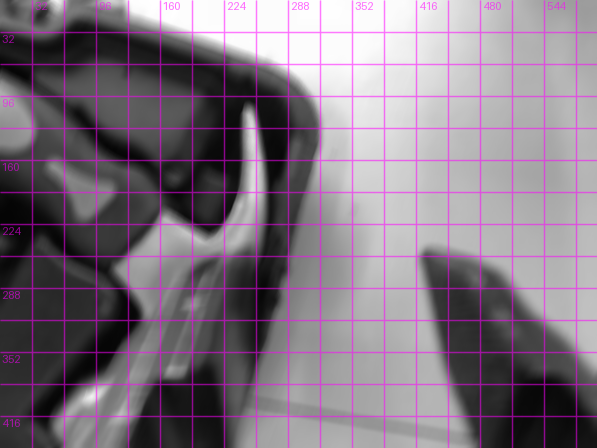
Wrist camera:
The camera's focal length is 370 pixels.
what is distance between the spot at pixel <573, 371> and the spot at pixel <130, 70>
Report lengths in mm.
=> 143
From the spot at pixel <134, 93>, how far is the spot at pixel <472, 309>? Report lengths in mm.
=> 118
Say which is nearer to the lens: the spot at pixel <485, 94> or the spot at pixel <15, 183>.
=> spot at pixel <15, 183>
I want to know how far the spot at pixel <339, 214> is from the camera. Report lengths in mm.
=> 129
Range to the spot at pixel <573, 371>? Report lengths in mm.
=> 59
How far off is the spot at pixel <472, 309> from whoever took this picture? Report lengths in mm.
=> 73
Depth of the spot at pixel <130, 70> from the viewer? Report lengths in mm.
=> 124
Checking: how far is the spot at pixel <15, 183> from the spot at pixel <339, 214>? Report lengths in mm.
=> 101
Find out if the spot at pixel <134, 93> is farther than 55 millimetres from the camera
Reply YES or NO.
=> YES
